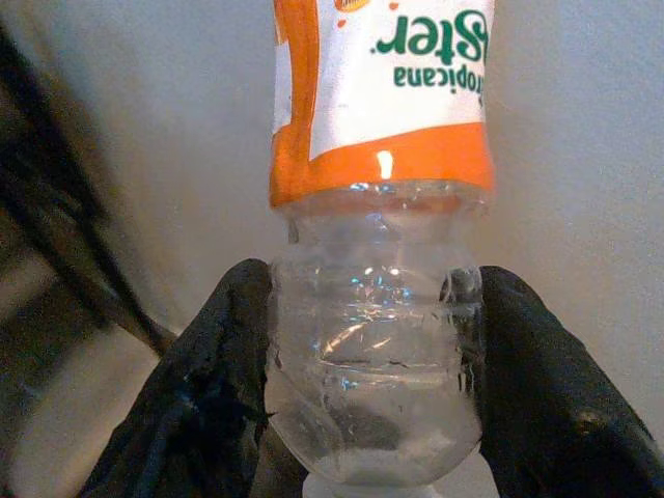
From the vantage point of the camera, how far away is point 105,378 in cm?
88.5

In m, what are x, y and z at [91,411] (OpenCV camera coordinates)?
(-0.502, 0.349, 0.874)

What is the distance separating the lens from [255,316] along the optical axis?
0.08 meters

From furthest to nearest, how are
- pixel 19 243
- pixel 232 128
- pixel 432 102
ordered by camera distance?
pixel 19 243 → pixel 232 128 → pixel 432 102

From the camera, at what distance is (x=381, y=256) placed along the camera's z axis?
7.6 cm

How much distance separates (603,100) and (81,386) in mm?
1002

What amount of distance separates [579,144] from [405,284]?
0.19 m

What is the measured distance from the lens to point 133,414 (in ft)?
0.20

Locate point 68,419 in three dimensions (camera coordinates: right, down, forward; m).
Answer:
(-0.535, 0.357, 0.851)

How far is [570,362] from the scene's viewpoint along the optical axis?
0.06 metres

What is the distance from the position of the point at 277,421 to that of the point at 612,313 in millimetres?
274

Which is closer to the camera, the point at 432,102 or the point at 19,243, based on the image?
the point at 432,102

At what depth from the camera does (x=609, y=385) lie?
0.06m

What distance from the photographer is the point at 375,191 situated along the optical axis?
0.239 feet

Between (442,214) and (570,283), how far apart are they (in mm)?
243

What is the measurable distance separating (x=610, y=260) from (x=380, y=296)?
234mm

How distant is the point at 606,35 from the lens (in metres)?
0.17

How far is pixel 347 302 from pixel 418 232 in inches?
0.72

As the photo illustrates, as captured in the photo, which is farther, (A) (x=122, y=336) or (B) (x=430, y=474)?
(A) (x=122, y=336)

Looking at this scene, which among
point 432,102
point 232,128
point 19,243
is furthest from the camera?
point 19,243

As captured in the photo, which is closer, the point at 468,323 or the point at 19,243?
the point at 468,323

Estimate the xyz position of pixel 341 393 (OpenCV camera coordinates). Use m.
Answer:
(0.002, 0.027, 0.077)

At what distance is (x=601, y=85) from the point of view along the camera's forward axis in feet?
0.62
